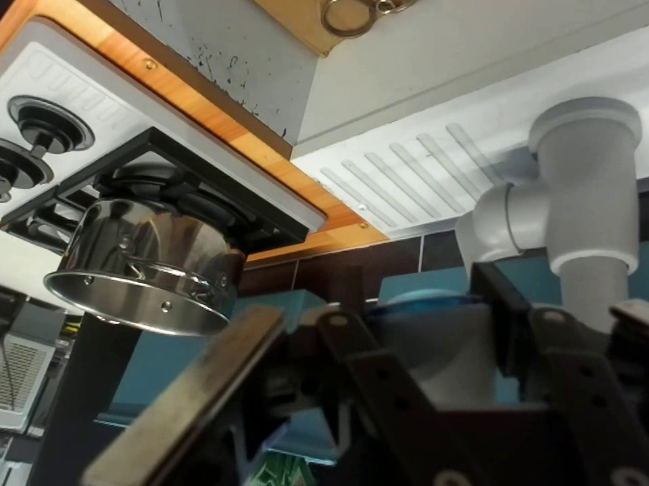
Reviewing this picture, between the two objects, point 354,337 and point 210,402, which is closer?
point 210,402

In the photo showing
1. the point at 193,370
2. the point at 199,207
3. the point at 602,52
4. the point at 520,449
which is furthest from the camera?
the point at 199,207

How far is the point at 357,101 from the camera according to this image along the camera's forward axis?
0.30 m

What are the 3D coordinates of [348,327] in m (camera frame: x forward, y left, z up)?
(0.126, -0.006, -0.021)

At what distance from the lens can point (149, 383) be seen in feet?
1.53

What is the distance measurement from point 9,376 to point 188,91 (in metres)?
2.19

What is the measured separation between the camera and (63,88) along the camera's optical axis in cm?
27.6

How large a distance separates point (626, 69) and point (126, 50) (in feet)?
0.78

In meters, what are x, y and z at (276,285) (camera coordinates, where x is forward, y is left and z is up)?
(0.467, 0.045, -0.040)

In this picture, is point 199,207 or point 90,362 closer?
point 199,207

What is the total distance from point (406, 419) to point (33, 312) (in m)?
2.41

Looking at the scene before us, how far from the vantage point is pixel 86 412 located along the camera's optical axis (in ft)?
1.66

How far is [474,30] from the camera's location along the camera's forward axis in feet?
0.85

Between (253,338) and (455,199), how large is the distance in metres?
0.24

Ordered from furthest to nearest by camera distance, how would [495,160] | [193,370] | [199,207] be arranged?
[199,207], [495,160], [193,370]

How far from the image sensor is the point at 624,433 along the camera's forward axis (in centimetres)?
7.9

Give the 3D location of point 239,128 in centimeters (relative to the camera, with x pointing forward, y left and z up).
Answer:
(30.1, 5.1, 6.9)

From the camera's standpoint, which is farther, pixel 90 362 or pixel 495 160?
pixel 90 362

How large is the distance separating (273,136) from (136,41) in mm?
93

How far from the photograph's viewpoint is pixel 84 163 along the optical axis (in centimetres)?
34.2

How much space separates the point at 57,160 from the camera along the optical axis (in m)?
0.35

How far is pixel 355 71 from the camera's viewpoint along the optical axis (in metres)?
0.32
